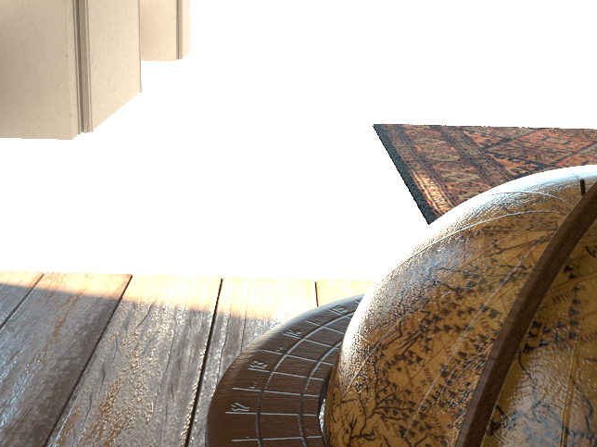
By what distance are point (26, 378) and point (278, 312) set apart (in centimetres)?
131

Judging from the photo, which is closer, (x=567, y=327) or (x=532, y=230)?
(x=567, y=327)

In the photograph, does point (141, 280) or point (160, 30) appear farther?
point (160, 30)

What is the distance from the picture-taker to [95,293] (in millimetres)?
4337

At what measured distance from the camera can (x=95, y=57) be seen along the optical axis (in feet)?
28.7

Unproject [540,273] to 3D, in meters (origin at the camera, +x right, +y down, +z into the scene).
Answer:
(0.29, 0.06, 0.98)

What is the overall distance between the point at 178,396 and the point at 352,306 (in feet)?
5.84

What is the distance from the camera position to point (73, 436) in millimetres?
3011

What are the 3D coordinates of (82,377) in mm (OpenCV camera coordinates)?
(-907, 648, 3449)

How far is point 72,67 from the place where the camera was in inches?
323

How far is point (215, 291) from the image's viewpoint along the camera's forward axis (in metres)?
4.42

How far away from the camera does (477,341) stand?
1028mm

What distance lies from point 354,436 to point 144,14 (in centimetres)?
1529

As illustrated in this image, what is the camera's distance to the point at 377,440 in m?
1.10

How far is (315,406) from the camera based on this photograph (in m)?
1.32

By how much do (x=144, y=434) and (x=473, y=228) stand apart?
218 centimetres

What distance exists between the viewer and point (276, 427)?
1.26 metres

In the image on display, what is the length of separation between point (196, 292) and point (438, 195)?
2.67m

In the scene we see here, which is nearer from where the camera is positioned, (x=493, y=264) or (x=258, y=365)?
(x=493, y=264)

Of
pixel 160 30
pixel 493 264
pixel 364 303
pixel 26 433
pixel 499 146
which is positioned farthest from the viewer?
pixel 160 30

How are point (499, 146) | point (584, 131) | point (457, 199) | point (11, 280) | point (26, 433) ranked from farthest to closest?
point (584, 131) → point (499, 146) → point (457, 199) → point (11, 280) → point (26, 433)

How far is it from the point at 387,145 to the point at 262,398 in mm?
7076

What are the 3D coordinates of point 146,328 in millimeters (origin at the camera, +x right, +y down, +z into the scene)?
(-734, 504, 3944)
